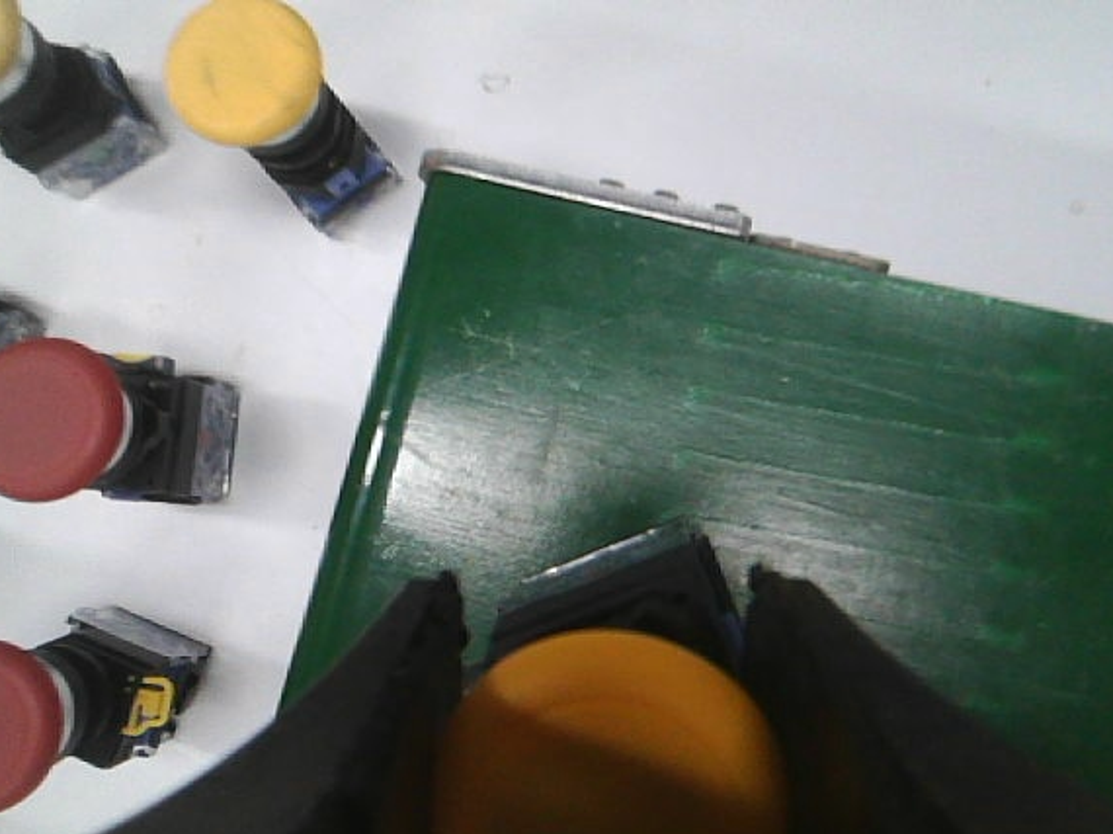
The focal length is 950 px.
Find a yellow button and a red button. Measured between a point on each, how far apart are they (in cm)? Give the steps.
Yellow button: pixel (245, 57), depth ~ 22.7 cm
Red button: pixel (49, 411), depth ~ 21.8 cm
Gap across the image ~ 9.3 cm
Depth gap = 22.7 - 21.8 = 0.9 cm
Distance = sqrt(gap across the image**2 + depth gap**2) = sqrt(9.3**2 + 0.9**2) = 9.3 cm
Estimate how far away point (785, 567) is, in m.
0.213
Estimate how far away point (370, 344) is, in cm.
29.4
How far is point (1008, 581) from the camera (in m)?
0.210
